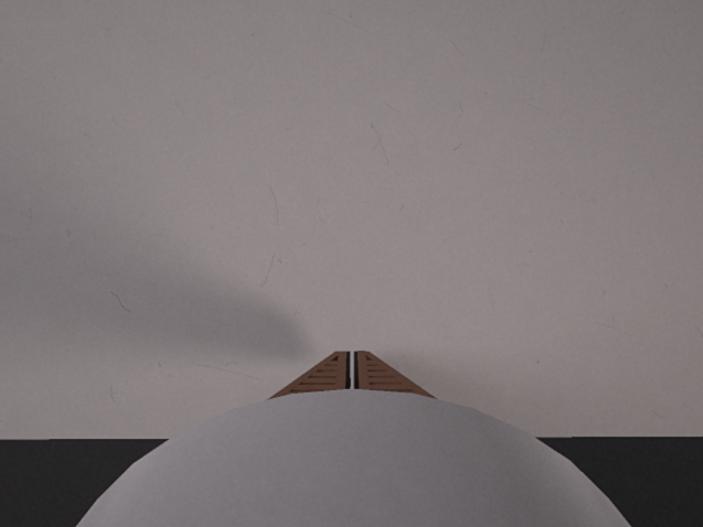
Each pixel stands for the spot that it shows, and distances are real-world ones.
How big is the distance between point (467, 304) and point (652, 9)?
0.632 feet

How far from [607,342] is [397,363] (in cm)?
9.1

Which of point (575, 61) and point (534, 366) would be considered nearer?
point (534, 366)

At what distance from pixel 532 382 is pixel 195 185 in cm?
14.2

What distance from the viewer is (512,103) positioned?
0.621 ft

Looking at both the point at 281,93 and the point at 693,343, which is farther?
the point at 693,343

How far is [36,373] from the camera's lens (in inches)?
4.97

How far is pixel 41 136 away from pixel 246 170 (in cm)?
6.4

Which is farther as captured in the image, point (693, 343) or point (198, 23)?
point (693, 343)

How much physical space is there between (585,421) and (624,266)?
68 millimetres

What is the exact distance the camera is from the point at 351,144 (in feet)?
0.544

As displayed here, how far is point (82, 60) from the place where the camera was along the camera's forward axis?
146mm

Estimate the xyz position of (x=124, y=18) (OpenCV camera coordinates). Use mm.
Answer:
(-79, -86, 153)

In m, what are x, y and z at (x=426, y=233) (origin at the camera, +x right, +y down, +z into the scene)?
(0.029, -0.012, 0.167)

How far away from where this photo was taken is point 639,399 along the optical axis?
0.177 metres

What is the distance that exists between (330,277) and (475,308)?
0.187ft

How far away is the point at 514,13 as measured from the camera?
199mm

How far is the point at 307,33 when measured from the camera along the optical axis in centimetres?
17.0

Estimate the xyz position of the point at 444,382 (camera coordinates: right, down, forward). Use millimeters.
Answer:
(33, 43, 157)

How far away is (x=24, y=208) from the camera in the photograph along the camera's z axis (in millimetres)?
133

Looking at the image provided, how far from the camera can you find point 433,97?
0.588 feet
